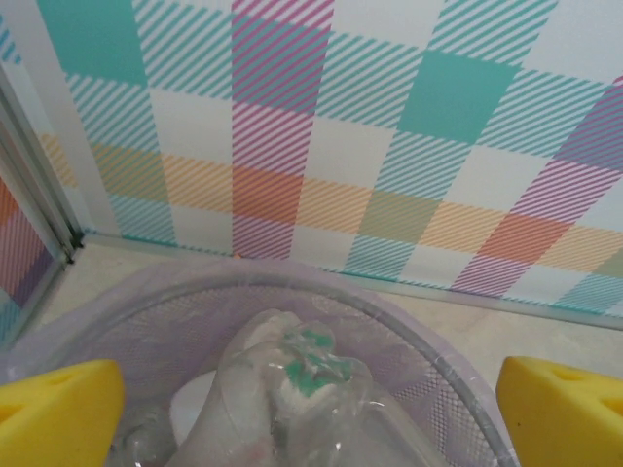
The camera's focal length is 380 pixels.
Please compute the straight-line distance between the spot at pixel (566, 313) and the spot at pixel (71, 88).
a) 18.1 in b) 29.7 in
b)
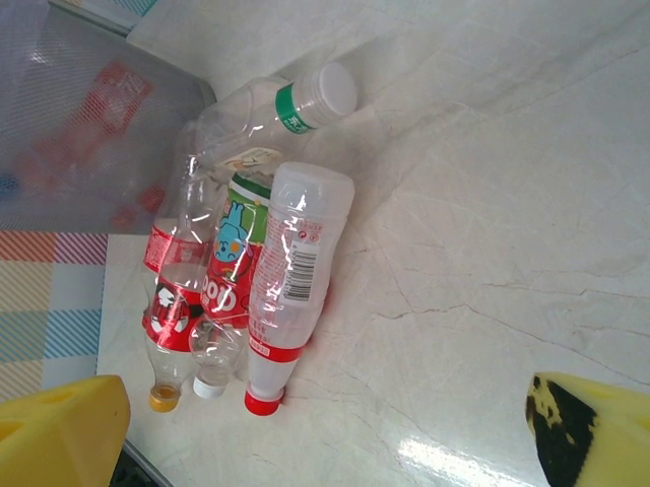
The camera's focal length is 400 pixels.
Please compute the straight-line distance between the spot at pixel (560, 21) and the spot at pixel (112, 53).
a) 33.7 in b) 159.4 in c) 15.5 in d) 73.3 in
c)
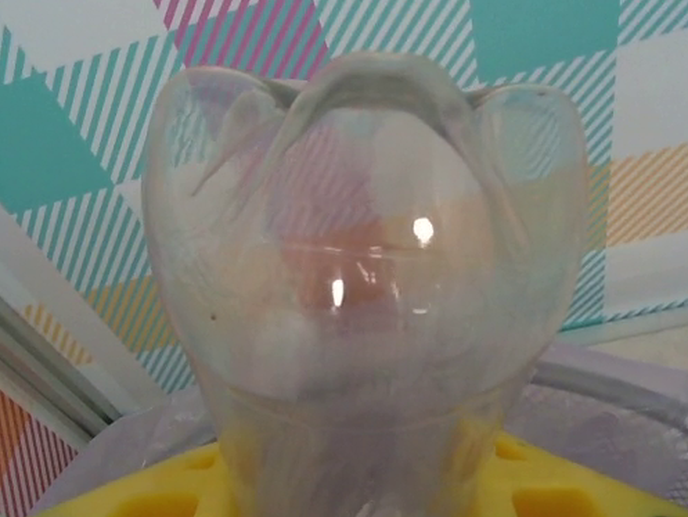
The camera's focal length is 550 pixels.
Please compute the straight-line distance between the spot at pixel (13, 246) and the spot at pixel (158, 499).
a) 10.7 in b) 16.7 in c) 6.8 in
b)
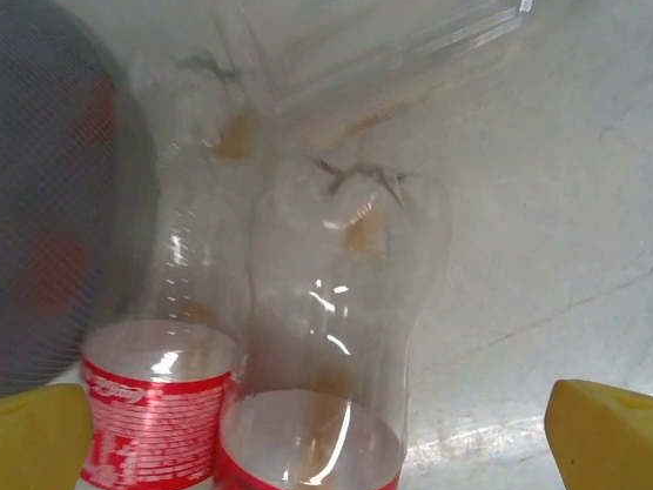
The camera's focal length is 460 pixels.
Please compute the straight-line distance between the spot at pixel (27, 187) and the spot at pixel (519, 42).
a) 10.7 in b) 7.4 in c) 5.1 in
b)
